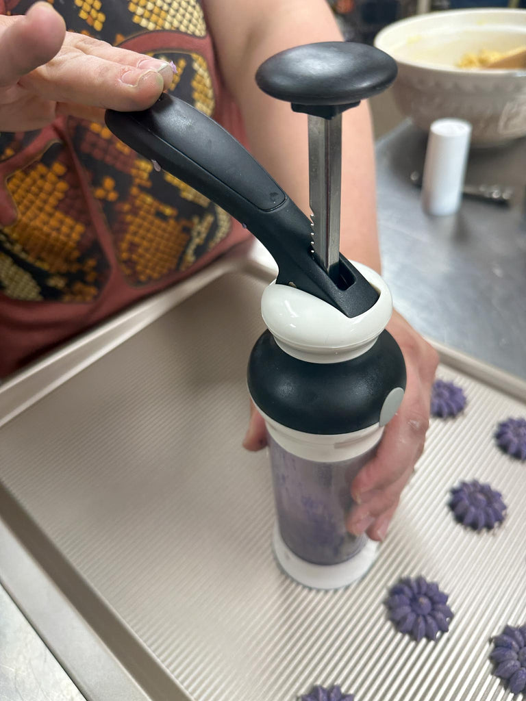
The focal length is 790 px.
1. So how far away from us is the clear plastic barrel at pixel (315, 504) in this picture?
~0.409 m.
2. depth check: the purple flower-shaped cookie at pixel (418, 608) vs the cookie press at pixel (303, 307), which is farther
The purple flower-shaped cookie.
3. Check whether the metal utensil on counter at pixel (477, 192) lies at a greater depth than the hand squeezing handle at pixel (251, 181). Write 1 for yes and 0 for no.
1
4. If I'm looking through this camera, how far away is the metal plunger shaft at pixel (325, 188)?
~0.314 m.
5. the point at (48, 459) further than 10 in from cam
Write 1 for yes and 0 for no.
1
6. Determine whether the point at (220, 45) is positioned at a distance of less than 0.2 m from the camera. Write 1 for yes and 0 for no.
0
